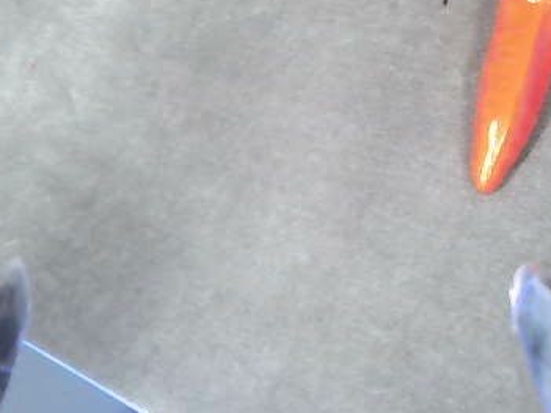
What horizontal-and-vertical displacement aligns the gripper with the carrot at [529, 43]?
(A) 12 centimeters right / 0 centimeters up (B) 12 centimeters left / 0 centimeters up
=> A
How far forward, along the gripper's axis, is the carrot at [529, 43] from the tips of the jaws?
(A) 7 centimeters (B) 20 centimeters (C) 33 centimeters (D) 12 centimeters
=> B
